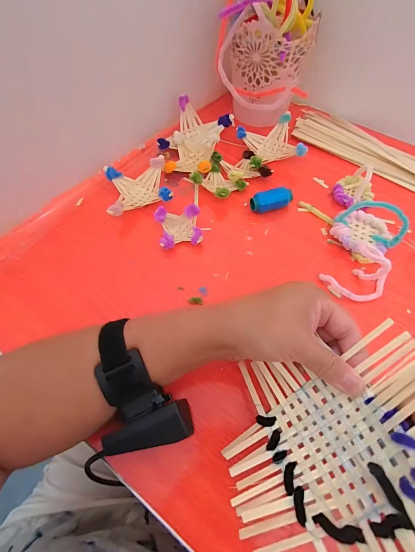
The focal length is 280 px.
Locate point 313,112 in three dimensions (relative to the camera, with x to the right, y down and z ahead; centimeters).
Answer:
(18.4, -28.3, 48.7)

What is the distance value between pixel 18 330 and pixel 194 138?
37.5 cm

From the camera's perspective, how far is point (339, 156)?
16.88 inches

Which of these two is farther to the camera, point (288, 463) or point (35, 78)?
point (35, 78)

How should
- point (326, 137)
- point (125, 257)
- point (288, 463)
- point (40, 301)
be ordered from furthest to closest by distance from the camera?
1. point (326, 137)
2. point (125, 257)
3. point (40, 301)
4. point (288, 463)

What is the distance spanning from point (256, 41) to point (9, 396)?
47.6cm

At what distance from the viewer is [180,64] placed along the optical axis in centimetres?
48.0

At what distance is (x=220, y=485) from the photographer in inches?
9.37

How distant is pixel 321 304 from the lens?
219 millimetres

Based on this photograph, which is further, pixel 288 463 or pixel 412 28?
pixel 412 28

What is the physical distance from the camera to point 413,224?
372 millimetres

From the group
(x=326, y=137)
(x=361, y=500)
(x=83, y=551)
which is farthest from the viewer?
(x=326, y=137)

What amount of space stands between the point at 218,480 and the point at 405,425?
154mm

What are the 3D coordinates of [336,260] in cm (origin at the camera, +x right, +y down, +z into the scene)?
(15.9, -1.9, 34.6)

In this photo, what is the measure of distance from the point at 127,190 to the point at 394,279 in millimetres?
362

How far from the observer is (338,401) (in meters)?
0.213

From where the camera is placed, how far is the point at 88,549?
25.2 cm

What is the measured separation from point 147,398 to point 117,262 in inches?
7.26

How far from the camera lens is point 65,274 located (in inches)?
13.40

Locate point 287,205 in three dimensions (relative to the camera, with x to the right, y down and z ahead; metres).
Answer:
(0.110, -0.097, 0.386)

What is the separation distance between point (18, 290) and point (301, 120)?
488 mm

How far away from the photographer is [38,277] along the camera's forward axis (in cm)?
33.4

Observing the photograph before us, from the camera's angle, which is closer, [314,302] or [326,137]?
[314,302]
